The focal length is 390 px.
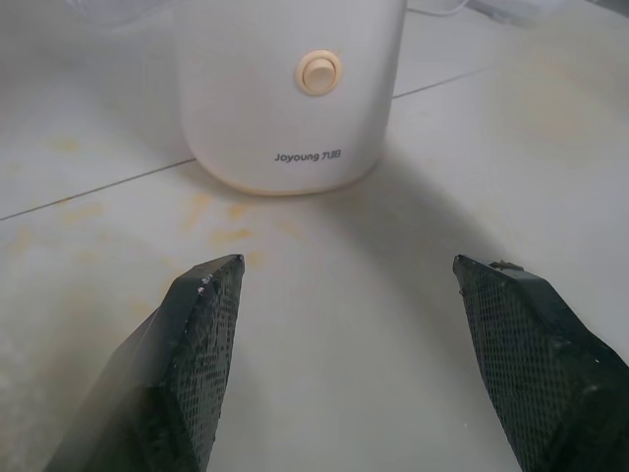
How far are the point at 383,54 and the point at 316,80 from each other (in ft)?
0.132

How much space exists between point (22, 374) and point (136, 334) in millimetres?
124

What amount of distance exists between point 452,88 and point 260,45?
0.229 meters

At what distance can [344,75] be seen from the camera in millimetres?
189

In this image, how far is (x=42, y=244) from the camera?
0.193 meters

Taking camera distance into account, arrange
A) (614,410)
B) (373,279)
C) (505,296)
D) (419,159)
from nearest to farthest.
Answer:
(614,410), (505,296), (373,279), (419,159)

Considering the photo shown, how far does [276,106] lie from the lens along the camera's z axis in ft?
0.630

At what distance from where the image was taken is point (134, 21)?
1.232ft

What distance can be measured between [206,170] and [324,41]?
11.3 cm

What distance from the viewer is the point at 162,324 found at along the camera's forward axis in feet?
0.213

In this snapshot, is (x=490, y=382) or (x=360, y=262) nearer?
(x=490, y=382)

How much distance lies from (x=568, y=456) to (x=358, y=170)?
0.193 meters

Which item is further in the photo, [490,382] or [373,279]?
[373,279]

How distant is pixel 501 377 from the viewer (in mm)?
79

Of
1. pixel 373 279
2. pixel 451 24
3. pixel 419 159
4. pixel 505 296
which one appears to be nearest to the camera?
pixel 505 296

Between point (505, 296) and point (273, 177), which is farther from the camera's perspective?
point (273, 177)

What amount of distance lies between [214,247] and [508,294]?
0.521 feet

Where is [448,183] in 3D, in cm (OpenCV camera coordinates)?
(8.9, -3.6, 25.8)

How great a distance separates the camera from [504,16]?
1.518 ft

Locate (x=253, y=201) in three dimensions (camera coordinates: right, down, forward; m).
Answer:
(-0.036, -0.022, 0.233)

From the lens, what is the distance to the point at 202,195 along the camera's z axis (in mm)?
232

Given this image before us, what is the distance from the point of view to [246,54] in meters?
0.177

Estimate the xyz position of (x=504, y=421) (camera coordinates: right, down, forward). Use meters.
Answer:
(0.038, 0.037, 0.077)
